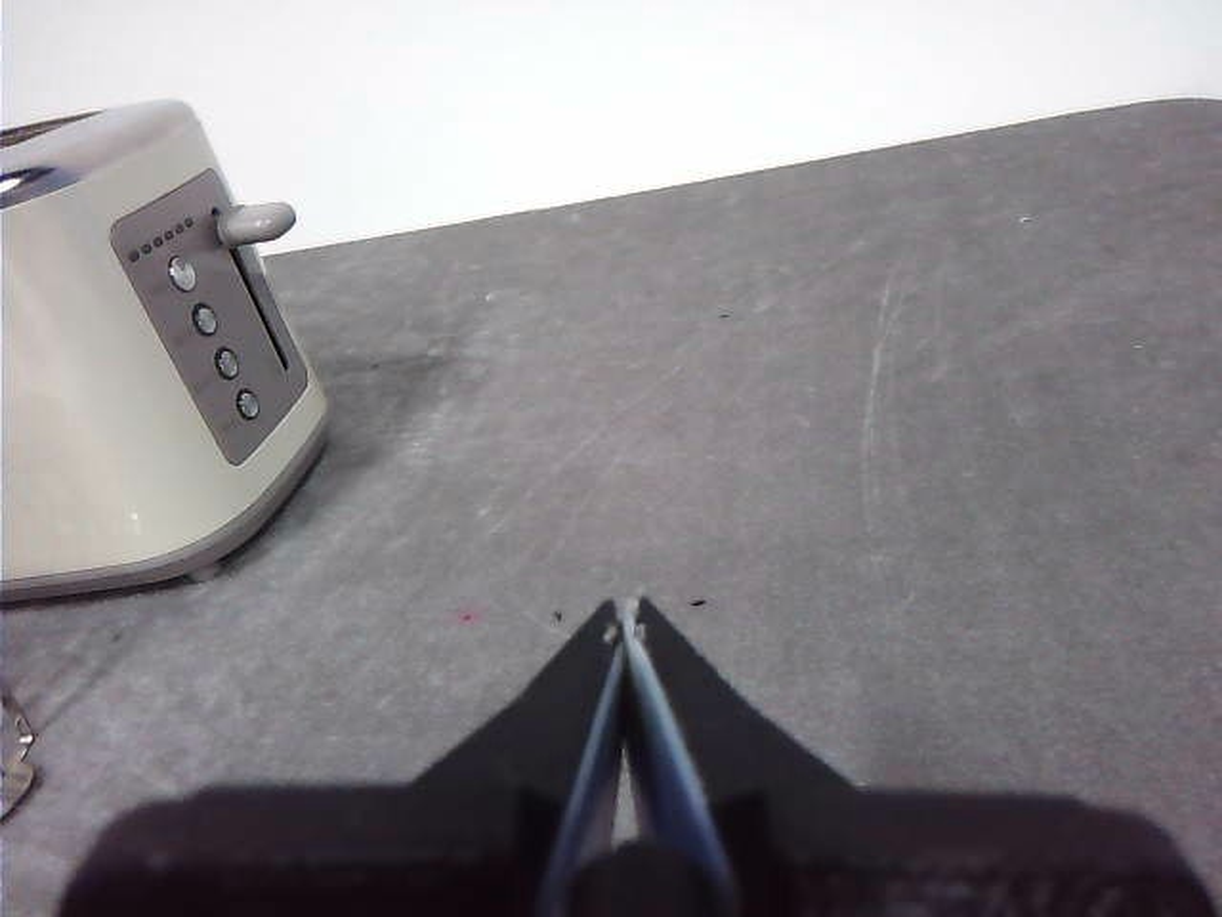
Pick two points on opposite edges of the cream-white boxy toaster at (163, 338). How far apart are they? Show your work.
Physical span ≈ 20.0 cm
Endpoints: (163, 102), (163, 577)
Span in the image = 577 − 102 = 475 px
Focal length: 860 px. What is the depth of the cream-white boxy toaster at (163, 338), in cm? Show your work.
Distance = focal length × physical span ÷ span in the image = 860 × 20.0 ÷ 475 = 36.2 cm
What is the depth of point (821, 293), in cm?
50.1
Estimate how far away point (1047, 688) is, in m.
0.250
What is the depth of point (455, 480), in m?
0.411
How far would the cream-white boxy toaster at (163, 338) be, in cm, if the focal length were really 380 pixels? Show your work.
Distance = focal length × physical span ÷ span in the image = 380 × 20.0 ÷ 475 = 16.0 cm
